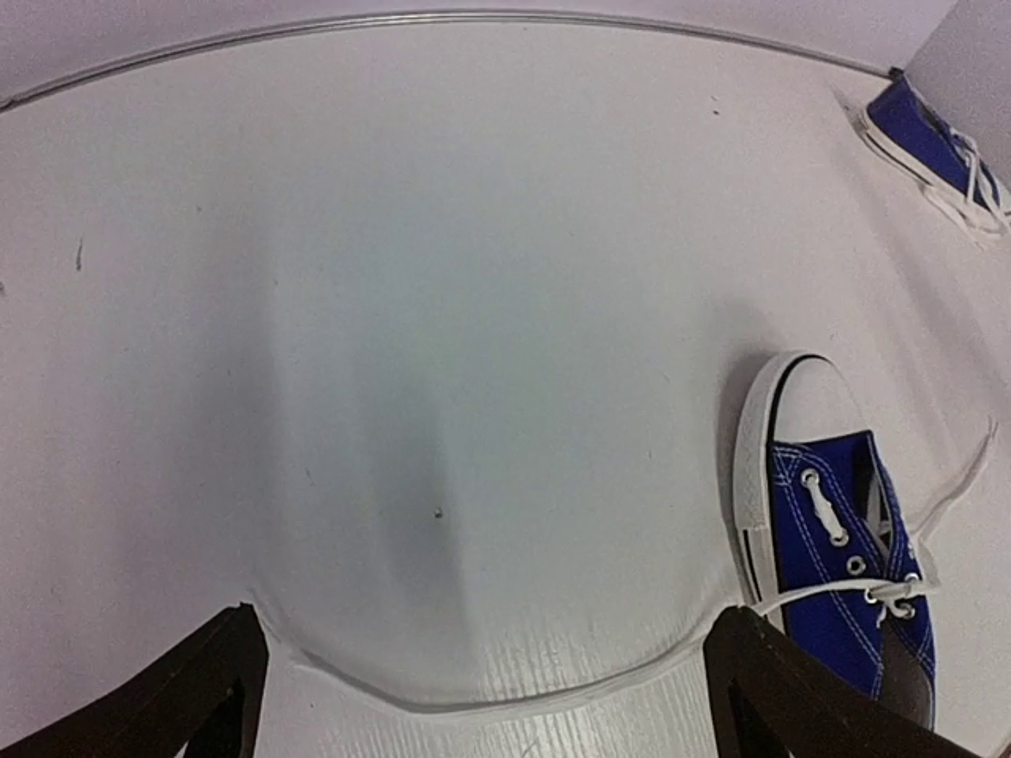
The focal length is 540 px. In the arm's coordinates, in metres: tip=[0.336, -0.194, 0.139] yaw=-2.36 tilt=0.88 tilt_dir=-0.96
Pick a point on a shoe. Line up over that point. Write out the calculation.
Shoe: pixel (815, 506)
Going straight down, the gripper lands at: (434, 614)
Gap right in the picture ≈ 0.178 m
Gap up in the picture ≈ 0.039 m
Picture right, in the arm's axes = (cos(yaw), sin(yaw)) = (cos(-2.36), sin(-2.36)) = (-0.710, -0.704)
Picture up, in the arm's axes = (-sin(yaw), cos(yaw)) = (0.704, -0.710)
Move = gap right × picture right + gap up × picture up = 0.178 × (-0.710, -0.704) + 0.039 × (0.704, -0.710) = (-0.099, -0.153) m
Target = tip + move = (0.336, -0.194) + (-0.099, -0.153) = (0.237, -0.347) m
Length of the move = √((-0.099)² + (-0.153)²) = 0.182 m
Already lined up (within 0.02 m)? 0.182 ≥ 0.02, so no
